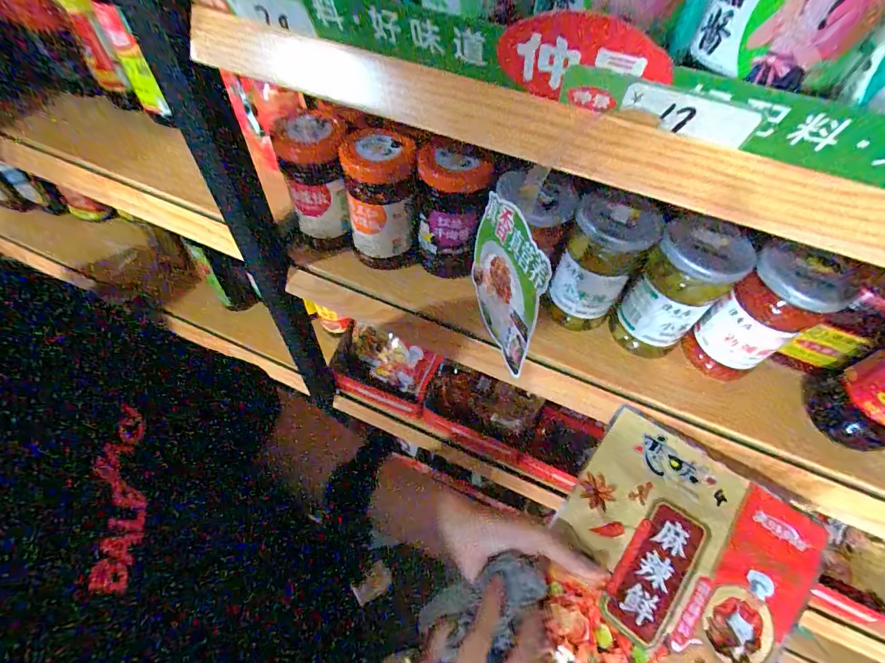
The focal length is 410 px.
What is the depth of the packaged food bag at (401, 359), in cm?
63.8
